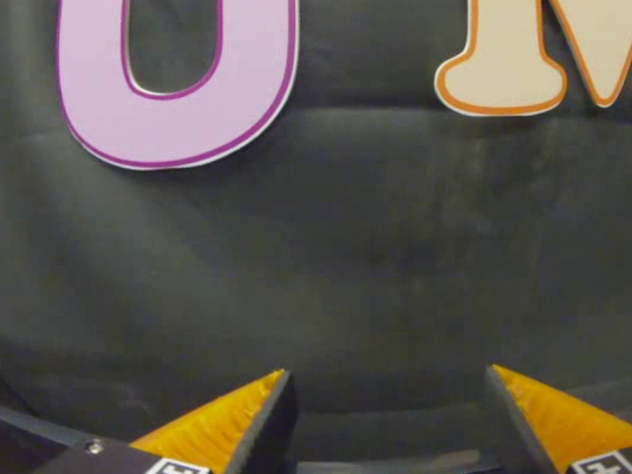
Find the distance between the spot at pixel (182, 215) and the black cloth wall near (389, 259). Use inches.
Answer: 7.6
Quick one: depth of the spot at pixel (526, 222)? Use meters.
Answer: 0.309
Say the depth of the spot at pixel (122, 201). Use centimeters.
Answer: 34.1
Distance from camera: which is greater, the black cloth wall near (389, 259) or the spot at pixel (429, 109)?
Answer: black cloth wall near (389, 259)
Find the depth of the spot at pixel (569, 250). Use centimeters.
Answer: 31.6
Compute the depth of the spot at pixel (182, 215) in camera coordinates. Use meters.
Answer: 0.340
